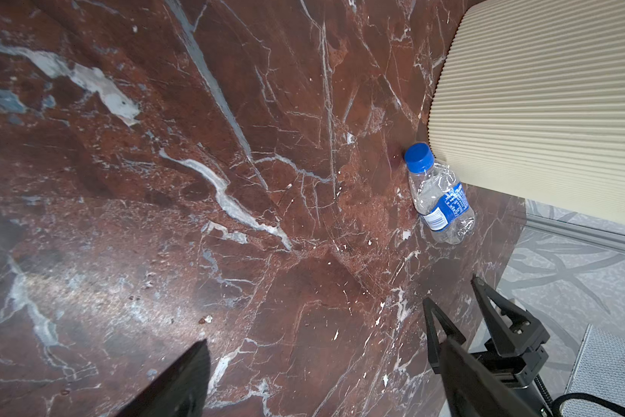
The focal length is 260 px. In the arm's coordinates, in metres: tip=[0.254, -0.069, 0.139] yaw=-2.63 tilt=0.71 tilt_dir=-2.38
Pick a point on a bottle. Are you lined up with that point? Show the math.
Bottle: pixel (443, 208)
Spot straight below the gripper: (208, 241)
Error right in the picture: about 0.277 m
Error up in the picture: about -0.020 m (measured parallel to the ground, though from here the point appears above the landing spot)
Picture right, in the arm's axes = (cos(yaw), sin(yaw)) = (cos(-2.63), sin(-2.63)) = (-0.872, -0.490)
Picture up, in the arm's axes = (-sin(yaw), cos(yaw)) = (0.490, -0.872)
Move = error right * picture right + error up * picture up = 0.277 * (-0.872, -0.490) + (-0.020) * (0.490, -0.872) = (-0.251, -0.118) m
Goal = tip + move = (0.254, -0.069) + (-0.251, -0.118) = (0.003, -0.187) m
Distance to move = sqrt((-0.251)^2 + (-0.118)^2) = 0.277 m
Lined up (within 0.02 m)? 0.277 >= 0.02, so no
